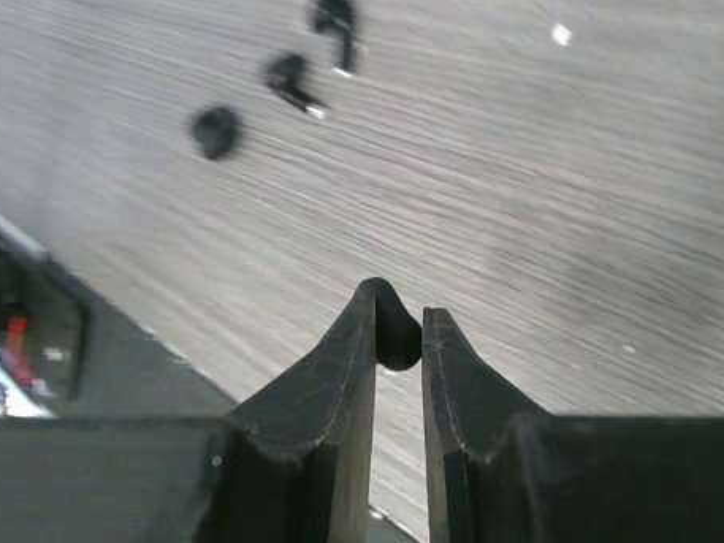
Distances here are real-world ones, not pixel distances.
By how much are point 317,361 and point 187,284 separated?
0.23m

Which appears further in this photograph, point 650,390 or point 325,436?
point 650,390

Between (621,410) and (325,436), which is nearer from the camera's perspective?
(325,436)

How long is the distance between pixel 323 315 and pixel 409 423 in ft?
0.19

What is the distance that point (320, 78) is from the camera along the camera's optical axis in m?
0.25

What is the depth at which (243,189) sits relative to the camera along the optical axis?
28.4 centimetres

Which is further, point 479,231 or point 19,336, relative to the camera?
point 19,336

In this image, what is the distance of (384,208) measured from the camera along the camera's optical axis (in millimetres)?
232

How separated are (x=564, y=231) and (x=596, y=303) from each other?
0.93 inches

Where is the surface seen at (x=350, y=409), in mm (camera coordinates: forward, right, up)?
(86, -1, -19)

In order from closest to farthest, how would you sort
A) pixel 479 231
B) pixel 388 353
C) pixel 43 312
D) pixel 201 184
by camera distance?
pixel 388 353, pixel 479 231, pixel 201 184, pixel 43 312

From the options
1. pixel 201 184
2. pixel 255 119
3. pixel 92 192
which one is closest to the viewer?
pixel 255 119

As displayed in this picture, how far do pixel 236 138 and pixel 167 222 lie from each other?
0.236ft

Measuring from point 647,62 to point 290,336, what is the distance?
0.18m

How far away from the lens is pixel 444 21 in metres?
0.21

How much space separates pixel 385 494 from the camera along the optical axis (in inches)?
9.74

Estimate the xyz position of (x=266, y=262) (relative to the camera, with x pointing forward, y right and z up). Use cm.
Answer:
(27.9, -4.2, 0.4)

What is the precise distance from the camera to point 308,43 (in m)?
0.25

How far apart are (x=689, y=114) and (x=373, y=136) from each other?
11.1cm

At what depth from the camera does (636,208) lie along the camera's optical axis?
17.2cm

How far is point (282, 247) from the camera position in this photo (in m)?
0.27

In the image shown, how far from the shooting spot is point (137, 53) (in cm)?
32.8

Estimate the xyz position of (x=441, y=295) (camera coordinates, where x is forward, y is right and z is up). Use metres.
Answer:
(0.220, 0.028, -0.008)
